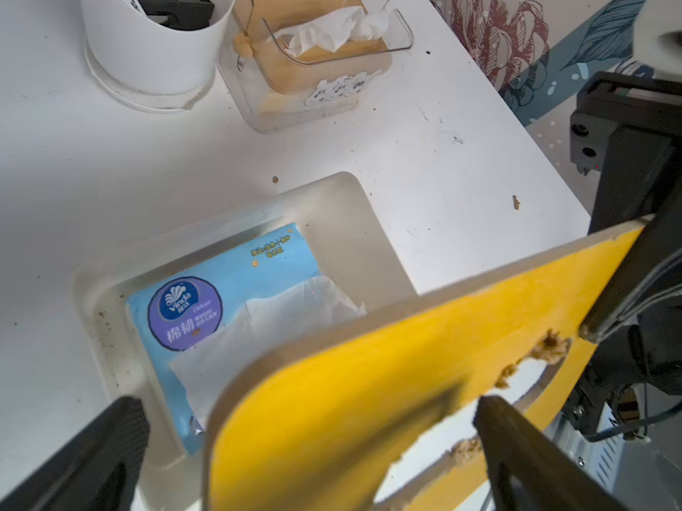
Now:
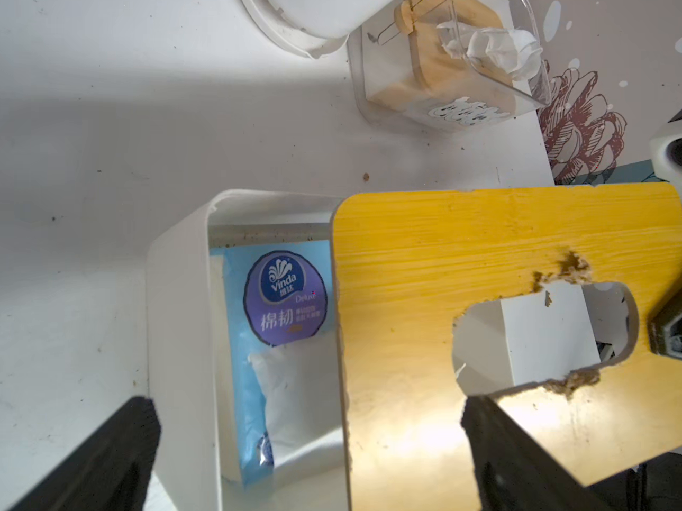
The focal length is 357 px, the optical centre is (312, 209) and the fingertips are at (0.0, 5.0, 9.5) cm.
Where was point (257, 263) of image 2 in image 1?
[154, 296]
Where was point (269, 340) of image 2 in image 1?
[178, 347]
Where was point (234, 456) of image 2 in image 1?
[173, 437]
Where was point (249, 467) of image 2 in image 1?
[188, 439]
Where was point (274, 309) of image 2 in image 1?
[176, 324]
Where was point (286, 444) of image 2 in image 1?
[207, 415]
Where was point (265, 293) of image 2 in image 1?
[165, 315]
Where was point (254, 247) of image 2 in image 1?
[150, 287]
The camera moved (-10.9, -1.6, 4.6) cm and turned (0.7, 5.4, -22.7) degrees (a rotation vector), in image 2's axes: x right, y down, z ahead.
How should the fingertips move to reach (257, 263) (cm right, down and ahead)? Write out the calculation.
Match in image 1: (154, 296)
Lens distortion: small
Corrected for the turn = (154, 296) rotated by (-0.7, -5.4, 22.7) degrees = (88, 227)
Disparity in x = 88 - 257 = -169 px
Pixels from centre = 88 - 312 = -224 px
Depth = (focal length * move right - pixels from centre * move ahead) / disparity = (357 * (-10.9) - (-224) * 4.6) / (-169) = (-3891.3 - (-1030.4)) / (-169) = -2860.9 / (-169) = 16.9 cm
Right of the camera ~ -2.6 cm
Down from the camera ~ 2.4 cm
Offset = (right, down, depth) - fingertips = (-2.6, 2.4, 16.9) - (0.0, 5.0, 9.5) = (-2.6, -2.6, 7.4) cm
Is that point where the fingertips would close? no
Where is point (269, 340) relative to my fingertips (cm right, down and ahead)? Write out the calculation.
Match in image 1: (178, 347)
Lens distortion: small
Corrected for the turn = (178, 347) rotated by (-0.7, -5.4, 22.7) degrees = (91, 286)
Disparity in x = 91 - 269 = -178 px
Pixels from centre = 91 - 312 = -221 px
Depth = (focal length * move right - pixels from centre * move ahead) / disparity = (357 * (-10.9) - (-221) * 4.6) / (-178) = (-3891.3 - (-1016.6)) / (-178) = -2874.7 / (-178) = 16.1 cm
Right of the camera ~ -1.9 cm
Down from the camera ~ 5.5 cm
Offset = (right, down, depth) - fingertips = (-1.9, 5.5, 16.1) - (0.0, 5.0, 9.5) = (-1.9, 0.5, 6.6) cm
Is that point where the fingertips would close? no
